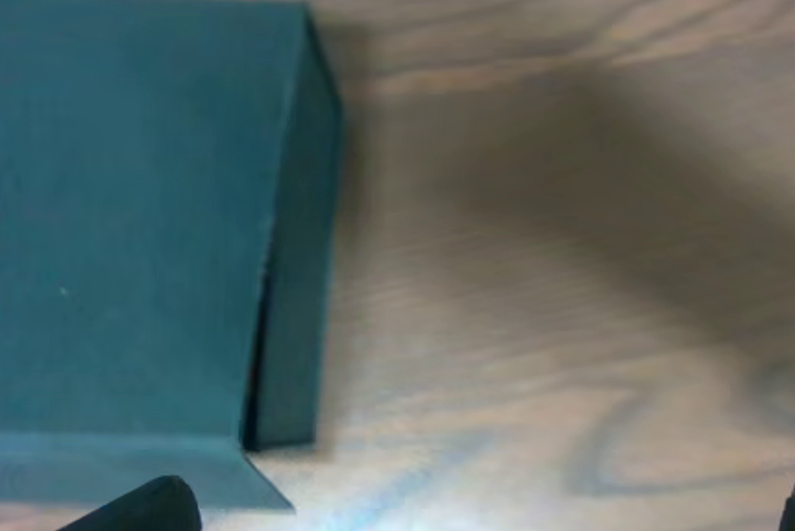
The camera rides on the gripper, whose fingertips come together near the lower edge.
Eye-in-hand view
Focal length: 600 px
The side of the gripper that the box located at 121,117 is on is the left.
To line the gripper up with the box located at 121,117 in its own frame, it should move 0.144 meters to the left and 0.042 meters up.
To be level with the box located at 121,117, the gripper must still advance 0.168 meters.
